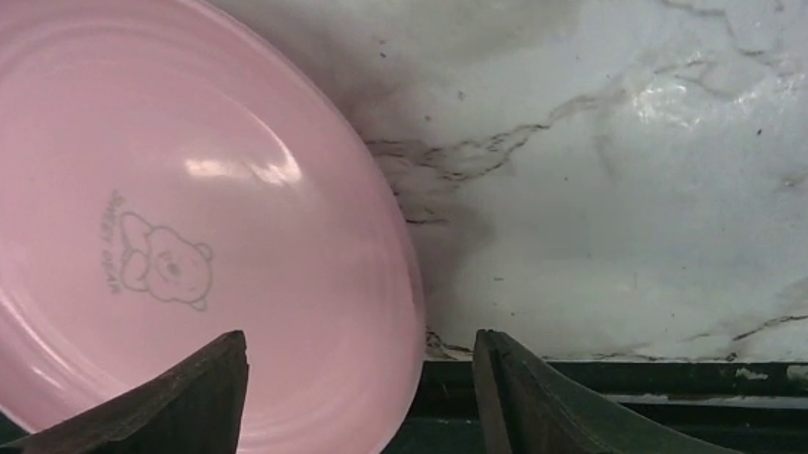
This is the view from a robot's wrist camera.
[INFO] axial distance tip to the pink plate at 138,188: 72 mm
[INFO] the pink plate at 138,188 left/right of gripper: left
